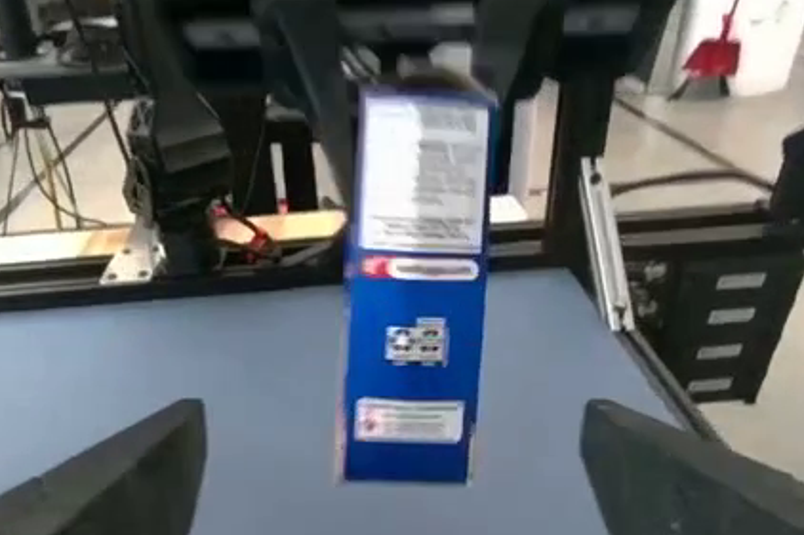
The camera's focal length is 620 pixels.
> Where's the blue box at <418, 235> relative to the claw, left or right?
Confirmed: right.
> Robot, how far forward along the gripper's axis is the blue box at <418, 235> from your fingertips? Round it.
7 cm.
